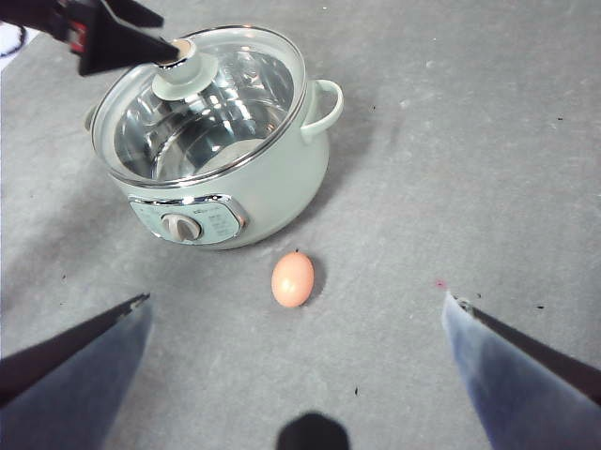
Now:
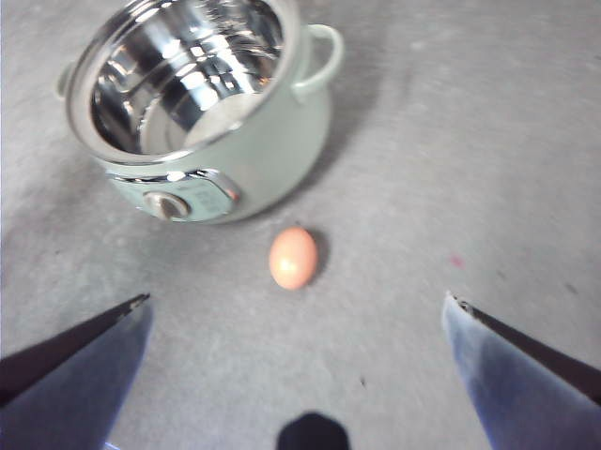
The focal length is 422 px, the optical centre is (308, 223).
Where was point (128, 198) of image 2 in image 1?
[144, 221]
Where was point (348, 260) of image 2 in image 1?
[343, 283]
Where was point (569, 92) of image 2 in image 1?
[533, 144]
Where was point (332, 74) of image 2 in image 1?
[334, 121]
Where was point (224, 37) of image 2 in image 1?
[238, 88]
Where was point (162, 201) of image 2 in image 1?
[179, 222]
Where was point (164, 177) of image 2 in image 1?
[180, 201]
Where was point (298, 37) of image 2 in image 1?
[305, 88]
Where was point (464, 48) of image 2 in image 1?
[443, 107]
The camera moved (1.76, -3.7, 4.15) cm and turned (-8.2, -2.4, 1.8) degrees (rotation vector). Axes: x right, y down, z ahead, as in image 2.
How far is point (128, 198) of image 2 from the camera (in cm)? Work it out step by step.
Same point in image 1: (144, 221)
Lens distortion: small
Corrected for the turn = (144, 221) rotated by (8.2, 2.4, -1.8) degrees = (162, 166)
Parallax in x = 162 - 128 = 34 px
Pixels from centre = 162 - 308 = -146 px
Depth = (focal length * move right - pixels from centre * move ahead) / parallax = (422 * 1.76 - (-146) * 4.15) / 34 = (742.72 - (-605.9)) / 34 = 1348.62 / 34 = 39.7 cm
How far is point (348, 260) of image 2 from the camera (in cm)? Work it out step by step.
Same point in image 1: (343, 283)
Lens distortion: small
Corrected for the turn = (343, 283) rotated by (8.2, 2.4, -1.8) degrees = (361, 221)
Parallax in y = 221 - 260 = -39 px
Pixels from centre = 221 - 223 = -2 px
Depth = (focal length * move down - pixels from centre * move ahead) / parallax = (422 * (-3.7) - (-2) * 4.15) / (-39) = (-1561.4 - (-8.3)) / (-39) = -1553.1 / (-39) = 39.8 cm
